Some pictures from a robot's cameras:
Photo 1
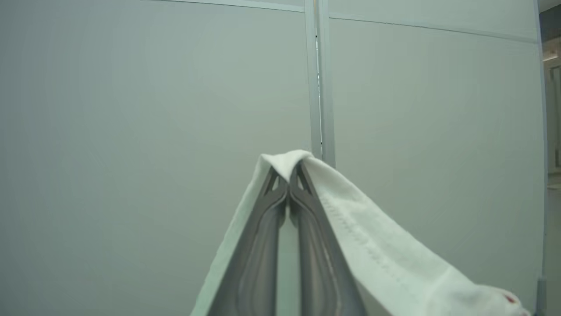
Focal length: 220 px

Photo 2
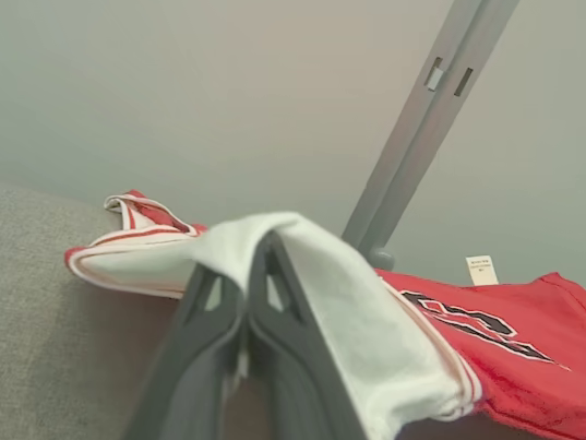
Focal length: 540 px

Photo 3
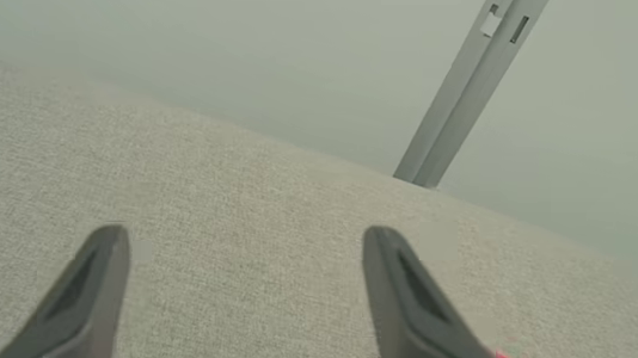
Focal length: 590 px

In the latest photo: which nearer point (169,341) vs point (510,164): point (169,341)
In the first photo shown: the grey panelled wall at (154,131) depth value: 16.6 inches
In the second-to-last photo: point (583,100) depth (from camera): 23.5 inches
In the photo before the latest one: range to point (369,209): 25.2 inches
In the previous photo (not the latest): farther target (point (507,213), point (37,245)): point (507,213)
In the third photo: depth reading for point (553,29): 26.8 inches
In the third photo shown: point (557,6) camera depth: 26.3 inches
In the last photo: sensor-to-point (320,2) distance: 25.9 inches
